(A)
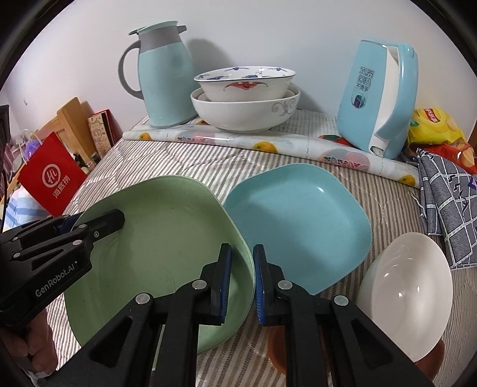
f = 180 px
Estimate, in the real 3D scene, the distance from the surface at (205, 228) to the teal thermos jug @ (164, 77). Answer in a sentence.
It comes to 32.0 cm.
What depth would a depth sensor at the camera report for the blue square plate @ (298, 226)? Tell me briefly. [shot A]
Depth: 19.4 cm.
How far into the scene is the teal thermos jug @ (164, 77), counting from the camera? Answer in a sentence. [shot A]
That's 27.1 cm.
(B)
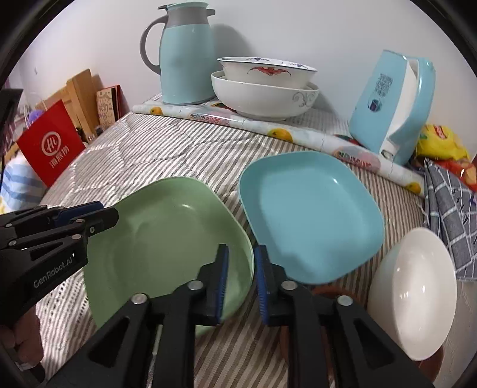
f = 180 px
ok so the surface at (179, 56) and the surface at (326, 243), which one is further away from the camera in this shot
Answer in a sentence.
The surface at (179, 56) sits farther back.
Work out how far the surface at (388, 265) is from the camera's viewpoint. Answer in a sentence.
The surface at (388, 265) sits about 10.0 cm away.
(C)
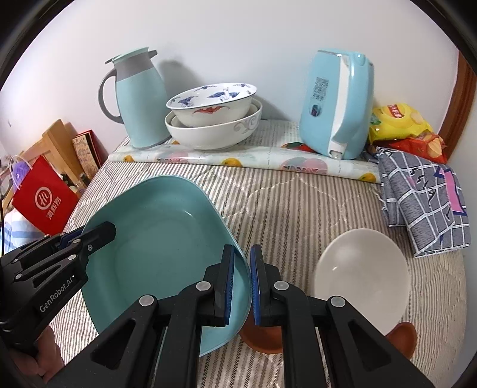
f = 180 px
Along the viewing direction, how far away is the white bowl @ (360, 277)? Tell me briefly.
Estimated at 19.0 cm.
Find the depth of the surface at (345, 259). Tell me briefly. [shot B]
Depth: 15.0 cm.
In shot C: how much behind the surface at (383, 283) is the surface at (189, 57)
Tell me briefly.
About 15.2 cm further away.
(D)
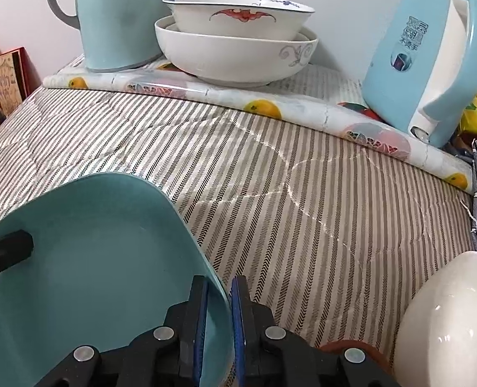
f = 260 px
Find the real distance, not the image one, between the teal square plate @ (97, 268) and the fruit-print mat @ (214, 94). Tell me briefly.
Around 19.8 cm, point to point.
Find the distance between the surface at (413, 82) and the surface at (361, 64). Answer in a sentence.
My estimate is 15.8 cm.
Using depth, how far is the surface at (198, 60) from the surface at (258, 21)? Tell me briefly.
About 7.0 cm apart.
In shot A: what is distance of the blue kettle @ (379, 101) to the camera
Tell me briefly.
About 18.3 cm.
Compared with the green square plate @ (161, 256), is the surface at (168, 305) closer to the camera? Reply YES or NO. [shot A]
YES.
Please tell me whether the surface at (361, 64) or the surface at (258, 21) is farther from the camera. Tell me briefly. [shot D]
Looks like the surface at (361, 64).
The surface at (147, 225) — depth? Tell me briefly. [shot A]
14.6 cm, roughly.
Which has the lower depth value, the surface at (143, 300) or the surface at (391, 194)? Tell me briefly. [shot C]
Going with the surface at (143, 300).
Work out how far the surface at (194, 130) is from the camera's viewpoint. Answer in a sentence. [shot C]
The surface at (194, 130) sits about 26.6 cm away.
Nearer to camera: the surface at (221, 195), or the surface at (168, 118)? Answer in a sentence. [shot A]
It's the surface at (221, 195).
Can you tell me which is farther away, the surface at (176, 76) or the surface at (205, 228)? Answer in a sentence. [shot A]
I think the surface at (176, 76).
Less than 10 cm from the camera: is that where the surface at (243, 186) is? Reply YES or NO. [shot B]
NO.
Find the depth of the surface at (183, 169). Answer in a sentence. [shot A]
That's 27.2 cm.
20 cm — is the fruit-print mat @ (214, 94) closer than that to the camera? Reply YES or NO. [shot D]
NO.
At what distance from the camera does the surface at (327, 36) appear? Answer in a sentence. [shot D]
Its depth is about 33.4 cm.
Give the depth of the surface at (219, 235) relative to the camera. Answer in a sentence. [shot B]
I'd estimate 14.4 cm.
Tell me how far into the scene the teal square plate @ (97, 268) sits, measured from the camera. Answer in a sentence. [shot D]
It's roughly 13.4 cm from the lens.
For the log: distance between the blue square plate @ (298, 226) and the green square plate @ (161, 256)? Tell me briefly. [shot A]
Roughly 14.2 cm in a straight line.
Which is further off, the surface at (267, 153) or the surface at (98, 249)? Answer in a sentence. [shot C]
I'd go with the surface at (267, 153).
